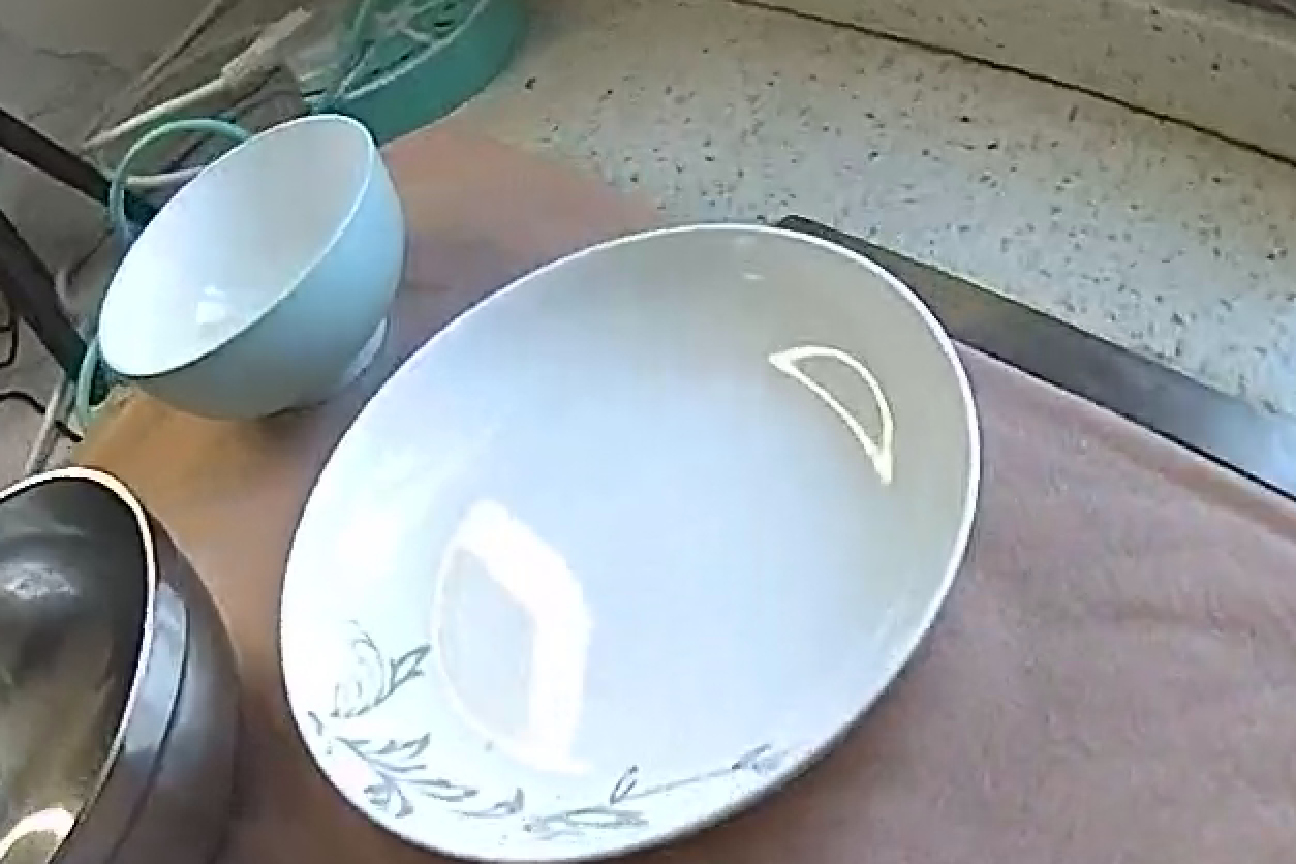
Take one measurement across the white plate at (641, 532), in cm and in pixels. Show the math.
Actual span ≈ 17.9 cm
Opposite edges: (317, 759), (939, 328)
Apparent span = sqrt((939 - 317)^2 + (759 - 328)^2) = 757 px
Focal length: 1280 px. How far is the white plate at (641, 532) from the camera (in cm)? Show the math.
Depth = focal length * actual span / apparent span = 1280 * 17.9 / 757 = 30.3 cm
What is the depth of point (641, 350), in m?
0.34
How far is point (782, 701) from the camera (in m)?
0.28
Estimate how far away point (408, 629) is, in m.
0.32
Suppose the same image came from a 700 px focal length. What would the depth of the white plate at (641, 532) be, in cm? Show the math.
Depth = focal length * actual span / apparent span = 700 * 17.9 / 757 = 16.6 cm
